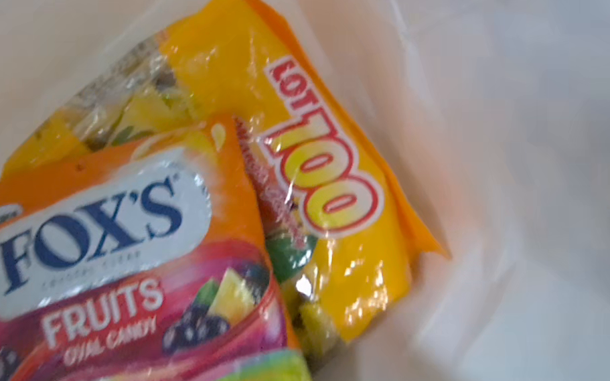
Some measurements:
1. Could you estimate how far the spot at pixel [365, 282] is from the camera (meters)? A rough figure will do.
Maybe 0.18 m.
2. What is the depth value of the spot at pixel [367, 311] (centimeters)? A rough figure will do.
Estimated at 18 cm.
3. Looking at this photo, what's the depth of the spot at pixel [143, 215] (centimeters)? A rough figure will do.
About 16 cm.
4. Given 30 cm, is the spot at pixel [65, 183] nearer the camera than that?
yep
